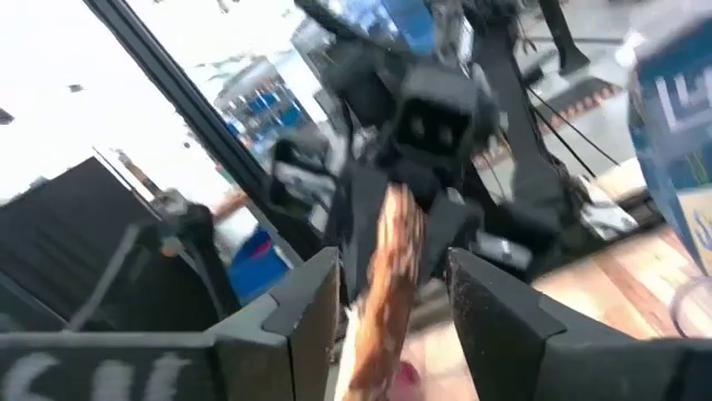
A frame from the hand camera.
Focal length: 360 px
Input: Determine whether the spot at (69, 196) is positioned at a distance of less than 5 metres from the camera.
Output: Yep
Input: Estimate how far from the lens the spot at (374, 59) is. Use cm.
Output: Approximately 27.6 centimetres
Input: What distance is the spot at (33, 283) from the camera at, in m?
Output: Approximately 2.046 metres
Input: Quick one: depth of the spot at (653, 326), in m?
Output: Approximately 0.436 metres
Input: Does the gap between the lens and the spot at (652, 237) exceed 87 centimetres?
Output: Nope
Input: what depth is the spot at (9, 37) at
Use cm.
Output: Approximately 300.7 centimetres
